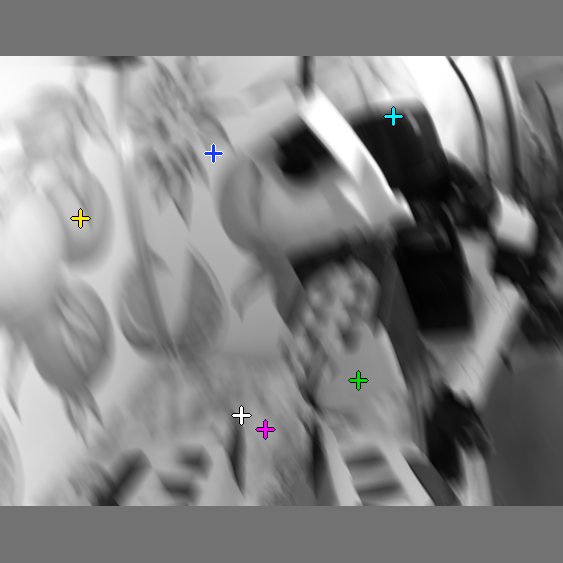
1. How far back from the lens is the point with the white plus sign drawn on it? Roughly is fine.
Approximately 610 millimeters.
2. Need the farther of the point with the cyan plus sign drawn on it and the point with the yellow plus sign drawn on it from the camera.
The point with the yellow plus sign drawn on it sits farther back.
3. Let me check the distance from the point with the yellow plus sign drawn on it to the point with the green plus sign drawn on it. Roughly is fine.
Around 712 millimeters, point to point.
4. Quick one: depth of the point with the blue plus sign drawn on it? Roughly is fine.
Somewhere near 656 millimeters.
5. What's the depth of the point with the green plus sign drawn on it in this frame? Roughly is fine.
The point with the green plus sign drawn on it sits about 107 millimeters away.
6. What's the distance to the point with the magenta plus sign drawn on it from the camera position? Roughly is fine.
Roughly 563 millimeters from the viewpoint.
